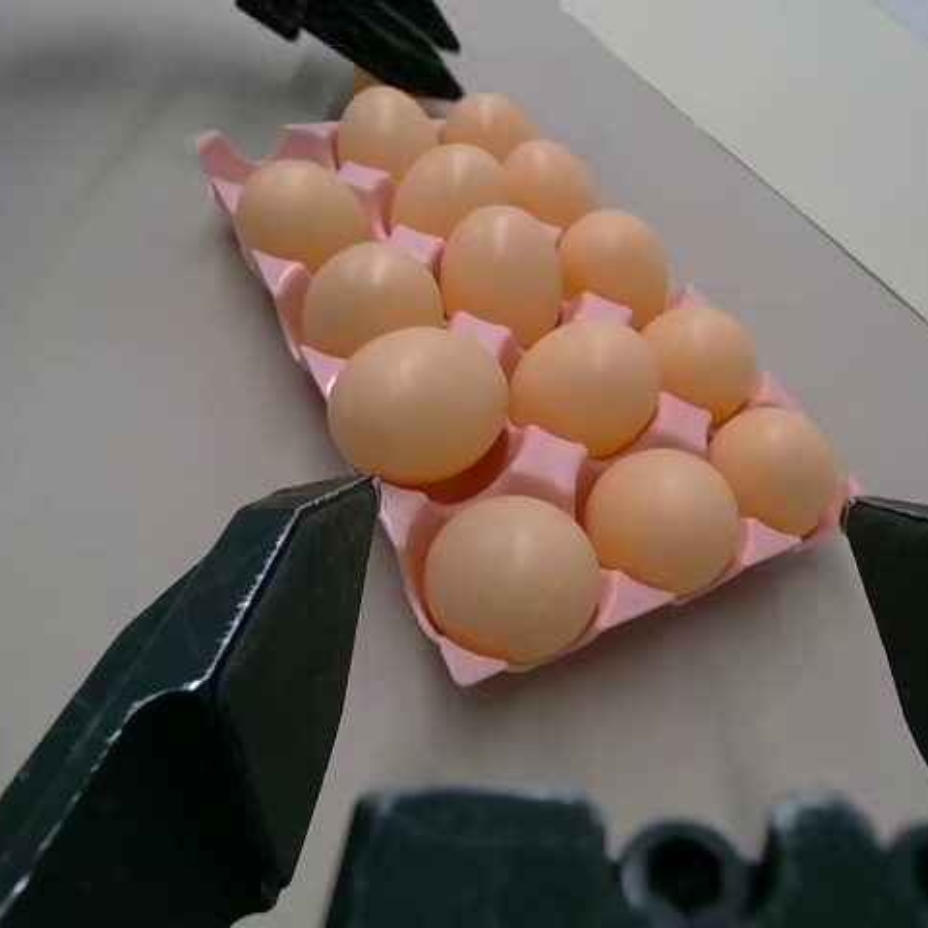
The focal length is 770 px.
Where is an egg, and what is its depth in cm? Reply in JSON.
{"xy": [513, 575], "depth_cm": 16.9}
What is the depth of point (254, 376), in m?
0.248
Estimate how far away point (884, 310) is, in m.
0.354
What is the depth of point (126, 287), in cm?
26.1
